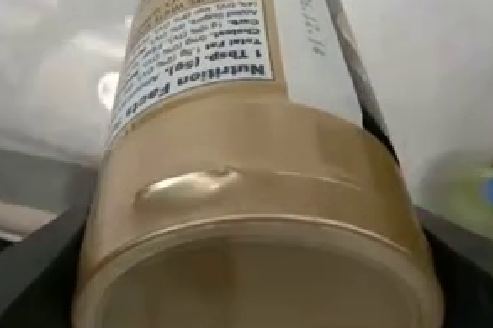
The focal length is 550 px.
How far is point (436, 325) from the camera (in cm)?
8.5
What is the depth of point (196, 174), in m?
0.08
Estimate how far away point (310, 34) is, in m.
0.11
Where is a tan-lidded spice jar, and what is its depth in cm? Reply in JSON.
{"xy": [243, 81], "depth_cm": 9.4}
